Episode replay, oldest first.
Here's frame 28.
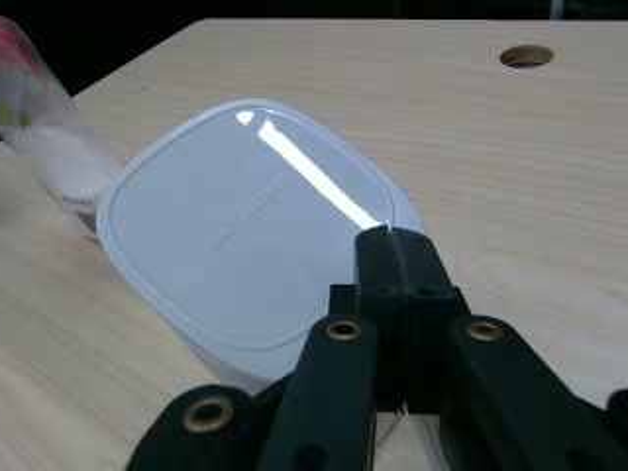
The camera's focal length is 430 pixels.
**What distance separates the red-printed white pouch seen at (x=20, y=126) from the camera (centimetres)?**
roughly 25.0cm

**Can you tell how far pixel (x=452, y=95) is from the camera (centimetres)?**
roughly 37.8cm

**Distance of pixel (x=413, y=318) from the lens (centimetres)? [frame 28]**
roughly 7.7cm

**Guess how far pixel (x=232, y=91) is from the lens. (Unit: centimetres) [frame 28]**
roughly 49.5cm

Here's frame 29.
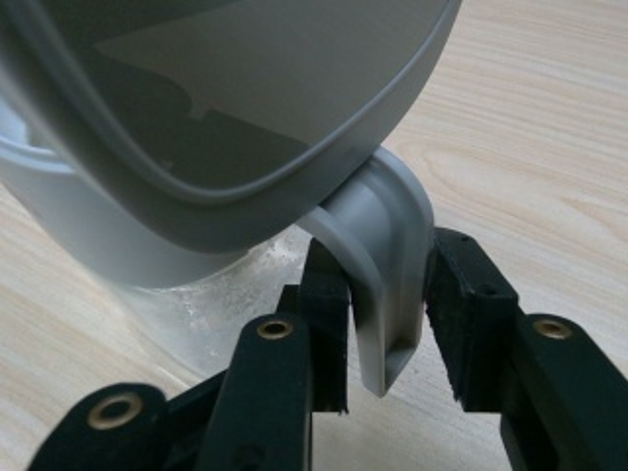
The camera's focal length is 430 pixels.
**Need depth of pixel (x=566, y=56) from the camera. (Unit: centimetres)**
roughly 26.2cm

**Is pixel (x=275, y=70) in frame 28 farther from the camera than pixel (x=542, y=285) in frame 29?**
yes

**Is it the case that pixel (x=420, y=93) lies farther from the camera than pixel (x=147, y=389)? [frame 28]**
yes

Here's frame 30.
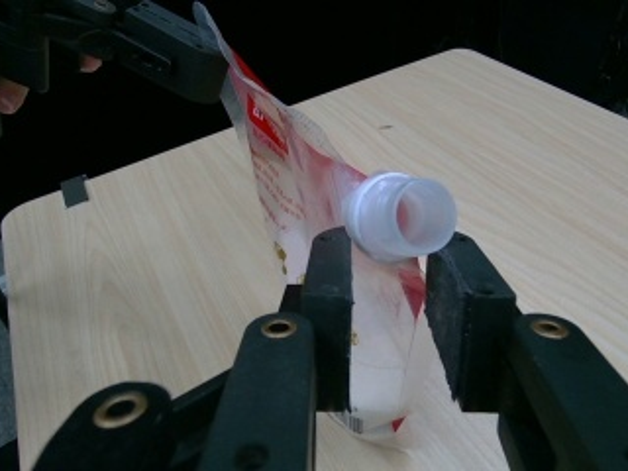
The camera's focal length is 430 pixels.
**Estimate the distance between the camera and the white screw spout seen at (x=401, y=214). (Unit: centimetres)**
roughly 8.0cm

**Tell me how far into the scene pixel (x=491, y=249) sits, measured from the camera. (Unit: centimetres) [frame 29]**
roughly 17.6cm

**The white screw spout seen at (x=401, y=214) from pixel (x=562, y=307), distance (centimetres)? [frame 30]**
roughly 26.4cm

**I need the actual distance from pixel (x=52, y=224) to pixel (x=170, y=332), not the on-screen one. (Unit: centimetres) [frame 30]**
roughly 18.8cm

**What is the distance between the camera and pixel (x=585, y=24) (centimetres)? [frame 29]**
roughly 28.6cm

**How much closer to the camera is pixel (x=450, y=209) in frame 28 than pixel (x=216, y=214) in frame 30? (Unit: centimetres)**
11.3cm

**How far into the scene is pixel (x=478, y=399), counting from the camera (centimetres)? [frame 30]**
roughly 7.7cm

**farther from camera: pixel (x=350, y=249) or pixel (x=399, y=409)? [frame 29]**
pixel (x=399, y=409)

